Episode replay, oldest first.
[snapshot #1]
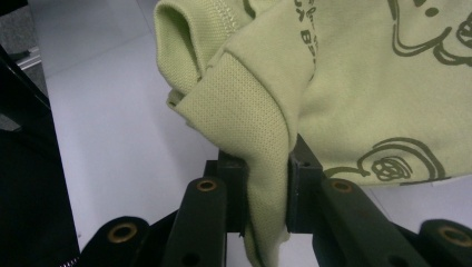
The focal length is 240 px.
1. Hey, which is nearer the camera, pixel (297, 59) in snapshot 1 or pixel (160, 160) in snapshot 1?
pixel (297, 59) in snapshot 1
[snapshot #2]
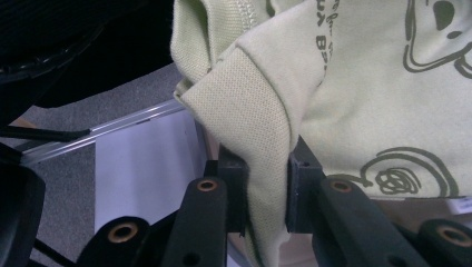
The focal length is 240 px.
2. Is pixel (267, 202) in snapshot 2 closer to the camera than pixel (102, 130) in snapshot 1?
yes
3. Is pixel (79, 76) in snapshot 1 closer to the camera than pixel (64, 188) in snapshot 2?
yes
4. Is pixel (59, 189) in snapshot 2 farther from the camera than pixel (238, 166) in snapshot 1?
yes
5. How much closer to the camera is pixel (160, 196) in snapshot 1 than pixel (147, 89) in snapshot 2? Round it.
1.06 m
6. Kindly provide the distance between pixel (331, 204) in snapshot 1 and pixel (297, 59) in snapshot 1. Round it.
0.05 m
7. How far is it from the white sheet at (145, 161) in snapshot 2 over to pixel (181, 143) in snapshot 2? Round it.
0.04 m
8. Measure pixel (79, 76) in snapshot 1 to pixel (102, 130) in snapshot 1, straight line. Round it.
0.06 m
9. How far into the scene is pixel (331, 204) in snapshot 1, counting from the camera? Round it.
0.06 m
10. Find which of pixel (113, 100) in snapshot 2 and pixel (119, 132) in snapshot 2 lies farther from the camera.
pixel (113, 100) in snapshot 2
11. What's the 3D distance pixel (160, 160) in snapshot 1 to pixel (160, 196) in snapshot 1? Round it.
0.03 m
